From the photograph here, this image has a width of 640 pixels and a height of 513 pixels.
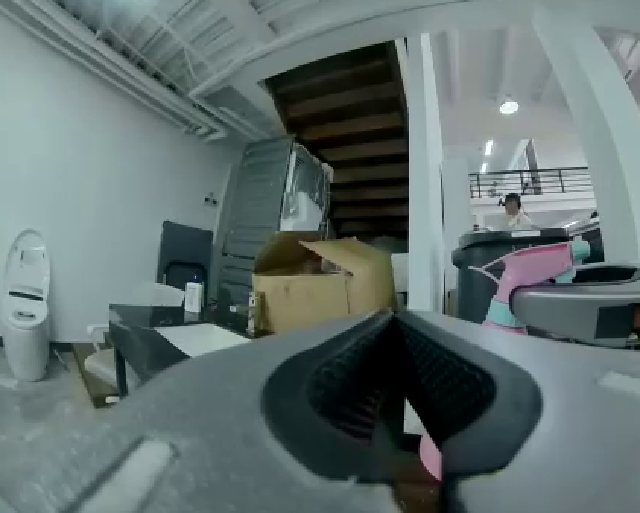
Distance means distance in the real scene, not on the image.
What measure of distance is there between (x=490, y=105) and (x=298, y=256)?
20.503 feet

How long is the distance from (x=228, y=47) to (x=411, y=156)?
1955mm

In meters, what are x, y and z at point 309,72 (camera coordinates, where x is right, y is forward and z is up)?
(-0.190, 1.663, 1.592)

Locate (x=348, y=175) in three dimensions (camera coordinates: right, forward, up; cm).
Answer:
(28.7, 235.6, 85.9)

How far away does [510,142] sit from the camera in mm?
4655

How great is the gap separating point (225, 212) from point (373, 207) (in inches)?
76.79

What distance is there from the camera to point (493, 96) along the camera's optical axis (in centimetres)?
361.2

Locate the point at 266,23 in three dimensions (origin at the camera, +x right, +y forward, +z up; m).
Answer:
(-0.554, 1.259, 1.715)

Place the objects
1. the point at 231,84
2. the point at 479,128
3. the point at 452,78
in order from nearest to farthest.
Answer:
the point at 231,84, the point at 452,78, the point at 479,128

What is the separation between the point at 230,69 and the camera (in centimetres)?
154.8

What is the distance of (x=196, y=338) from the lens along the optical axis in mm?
883

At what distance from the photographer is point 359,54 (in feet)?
4.51

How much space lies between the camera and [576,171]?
348.2cm

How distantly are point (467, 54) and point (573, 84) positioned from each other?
4.41m

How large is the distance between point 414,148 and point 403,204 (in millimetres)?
1548

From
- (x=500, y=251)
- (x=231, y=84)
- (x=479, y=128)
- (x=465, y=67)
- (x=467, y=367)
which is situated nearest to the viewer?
(x=467, y=367)

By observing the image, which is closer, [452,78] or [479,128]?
[452,78]

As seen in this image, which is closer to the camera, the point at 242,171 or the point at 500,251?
the point at 500,251

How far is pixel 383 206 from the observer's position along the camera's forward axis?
254.9 cm

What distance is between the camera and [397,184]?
7.450 ft

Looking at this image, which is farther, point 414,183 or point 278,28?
point 278,28

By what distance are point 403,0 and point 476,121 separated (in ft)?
18.42

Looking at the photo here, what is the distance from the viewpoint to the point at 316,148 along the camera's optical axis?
229.4 cm
